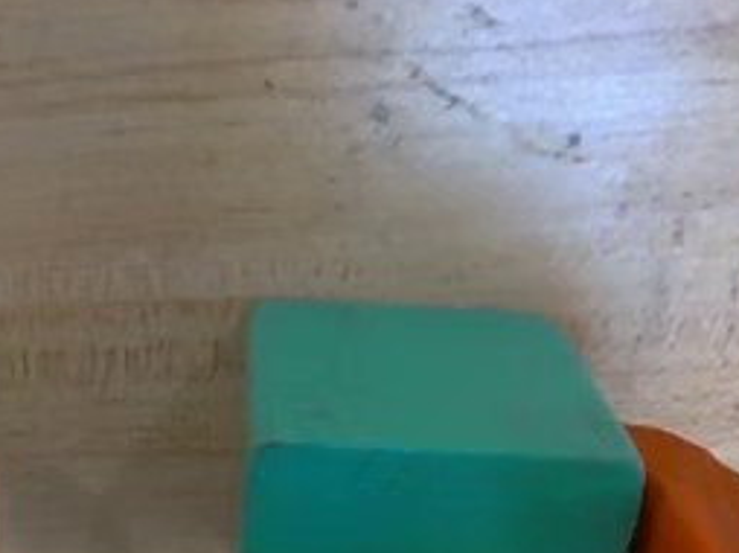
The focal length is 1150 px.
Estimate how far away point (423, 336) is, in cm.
14.0
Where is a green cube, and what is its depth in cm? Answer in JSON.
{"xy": [446, 475], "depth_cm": 11.2}
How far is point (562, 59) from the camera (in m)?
0.14
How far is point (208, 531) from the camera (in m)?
0.17
